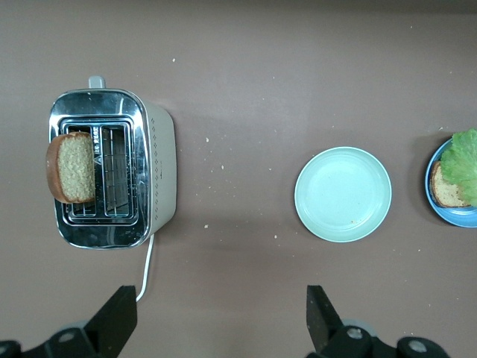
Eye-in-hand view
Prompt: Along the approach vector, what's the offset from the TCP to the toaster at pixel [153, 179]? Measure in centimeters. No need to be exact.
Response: Approx. 29 cm.

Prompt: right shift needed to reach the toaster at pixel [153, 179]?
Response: No.

